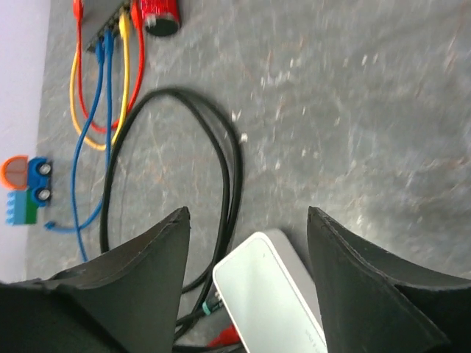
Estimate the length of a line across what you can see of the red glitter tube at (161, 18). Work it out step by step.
Real size ≈ 3.9 cm
Edge pixels: (142, 18), (179, 18)
Size in the image = 179 − 142 = 37 px
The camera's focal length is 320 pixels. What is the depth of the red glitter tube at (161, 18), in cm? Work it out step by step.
Depth = focal length × real size ÷ size in the image = 320 × 3.9 ÷ 37 = 33.7 cm
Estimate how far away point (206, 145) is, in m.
0.319
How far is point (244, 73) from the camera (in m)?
0.290
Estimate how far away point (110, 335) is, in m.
0.066
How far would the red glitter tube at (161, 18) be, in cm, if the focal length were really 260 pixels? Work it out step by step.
Depth = focal length × real size ÷ size in the image = 260 × 3.9 ÷ 37 = 27.4 cm
